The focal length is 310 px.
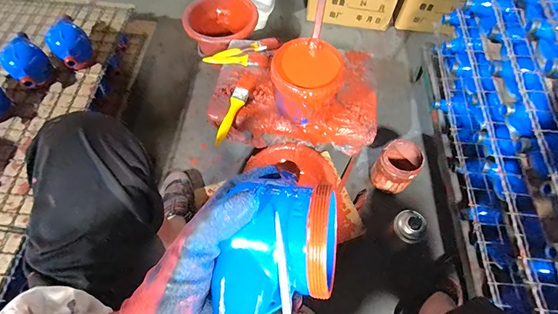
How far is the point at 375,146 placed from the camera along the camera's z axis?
880 millimetres

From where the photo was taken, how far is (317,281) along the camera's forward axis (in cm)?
19.0

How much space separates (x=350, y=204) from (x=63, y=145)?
62.4 cm

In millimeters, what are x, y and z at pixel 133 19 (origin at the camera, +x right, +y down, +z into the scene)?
(-463, -438, 993)

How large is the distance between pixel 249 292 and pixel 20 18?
102.2 cm

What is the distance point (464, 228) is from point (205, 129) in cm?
66.6

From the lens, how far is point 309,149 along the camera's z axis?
774 millimetres

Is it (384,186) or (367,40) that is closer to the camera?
(384,186)

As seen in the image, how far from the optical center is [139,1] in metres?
1.238

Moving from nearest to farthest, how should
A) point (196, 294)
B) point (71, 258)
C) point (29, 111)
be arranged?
1. point (196, 294)
2. point (71, 258)
3. point (29, 111)

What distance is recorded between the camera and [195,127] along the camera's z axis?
87.1 cm

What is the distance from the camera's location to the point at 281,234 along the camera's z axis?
19.1cm

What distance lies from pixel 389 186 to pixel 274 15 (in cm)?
76.2

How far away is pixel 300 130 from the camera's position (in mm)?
716

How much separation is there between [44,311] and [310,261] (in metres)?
0.201

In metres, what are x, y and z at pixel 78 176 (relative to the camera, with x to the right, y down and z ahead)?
(-0.222, 0.021, 0.344)

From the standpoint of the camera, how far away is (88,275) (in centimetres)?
32.7

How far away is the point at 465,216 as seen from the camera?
0.653 meters

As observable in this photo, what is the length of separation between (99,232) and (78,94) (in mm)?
510

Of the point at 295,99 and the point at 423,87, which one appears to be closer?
the point at 295,99

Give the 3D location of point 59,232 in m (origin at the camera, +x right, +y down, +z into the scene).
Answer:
(-0.232, 0.079, 0.329)

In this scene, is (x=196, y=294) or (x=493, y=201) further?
(x=493, y=201)

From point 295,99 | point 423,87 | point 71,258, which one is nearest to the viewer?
point 71,258
